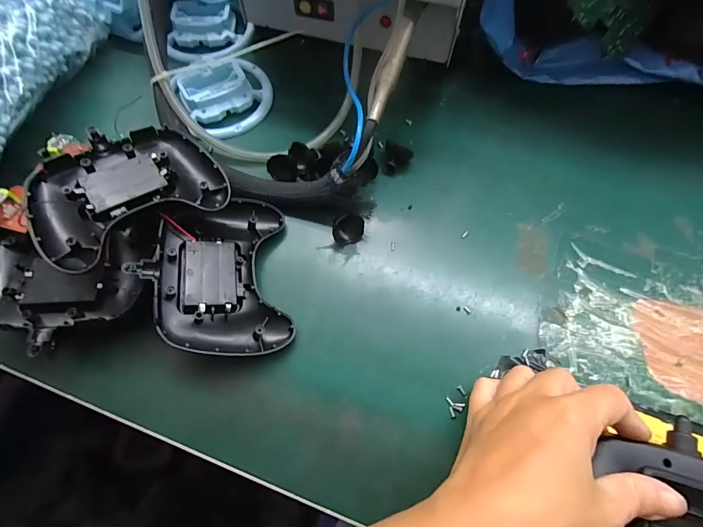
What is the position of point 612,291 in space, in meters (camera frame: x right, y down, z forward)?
(0.203, 0.022, 0.303)

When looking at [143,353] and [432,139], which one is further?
[432,139]

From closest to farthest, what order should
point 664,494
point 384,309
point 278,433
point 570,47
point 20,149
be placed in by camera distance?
point 664,494, point 278,433, point 384,309, point 20,149, point 570,47

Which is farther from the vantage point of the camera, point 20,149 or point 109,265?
point 20,149

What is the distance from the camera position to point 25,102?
13.34 inches

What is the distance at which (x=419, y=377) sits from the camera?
26.9 centimetres

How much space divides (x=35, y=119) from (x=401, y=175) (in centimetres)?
33.3

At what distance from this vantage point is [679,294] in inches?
11.95

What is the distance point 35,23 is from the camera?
1.119ft

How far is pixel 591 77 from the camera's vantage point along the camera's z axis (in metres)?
0.394

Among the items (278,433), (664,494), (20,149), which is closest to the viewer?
(664,494)

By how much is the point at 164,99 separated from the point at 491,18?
302mm

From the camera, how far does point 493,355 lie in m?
0.278

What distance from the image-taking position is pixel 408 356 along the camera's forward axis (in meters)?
0.274

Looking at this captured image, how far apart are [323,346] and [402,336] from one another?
5.7cm

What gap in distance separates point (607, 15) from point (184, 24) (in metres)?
0.404

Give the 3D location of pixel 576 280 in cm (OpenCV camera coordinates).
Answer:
(17.6, 1.3, 30.6)

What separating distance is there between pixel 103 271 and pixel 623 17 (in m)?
0.479

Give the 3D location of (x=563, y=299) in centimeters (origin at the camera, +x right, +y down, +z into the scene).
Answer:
(16.2, 2.8, 29.9)

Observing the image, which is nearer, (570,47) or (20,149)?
(20,149)

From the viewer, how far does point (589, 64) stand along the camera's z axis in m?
0.393

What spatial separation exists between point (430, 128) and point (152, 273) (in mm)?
273

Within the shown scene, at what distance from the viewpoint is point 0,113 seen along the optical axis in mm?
316
